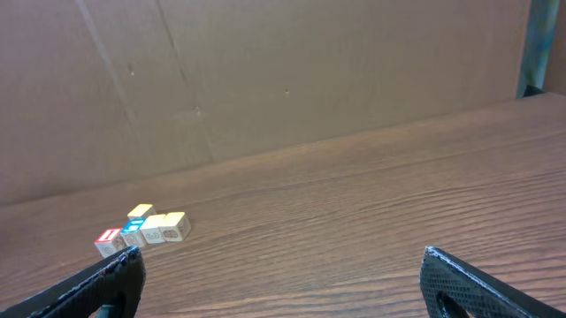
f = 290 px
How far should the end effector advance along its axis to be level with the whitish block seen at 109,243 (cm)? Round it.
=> 25 cm forward.
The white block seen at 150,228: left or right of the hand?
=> Left, I think.
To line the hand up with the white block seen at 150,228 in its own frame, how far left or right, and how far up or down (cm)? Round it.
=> To center the white block seen at 150,228 on the tool axis, the gripper moves 19 cm to the left and 19 cm down.
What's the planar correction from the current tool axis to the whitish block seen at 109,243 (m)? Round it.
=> Move the gripper 0.25 m to the left and 0.21 m down.
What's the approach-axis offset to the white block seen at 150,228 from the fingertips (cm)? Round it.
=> Roughly 26 cm ahead of the tips.
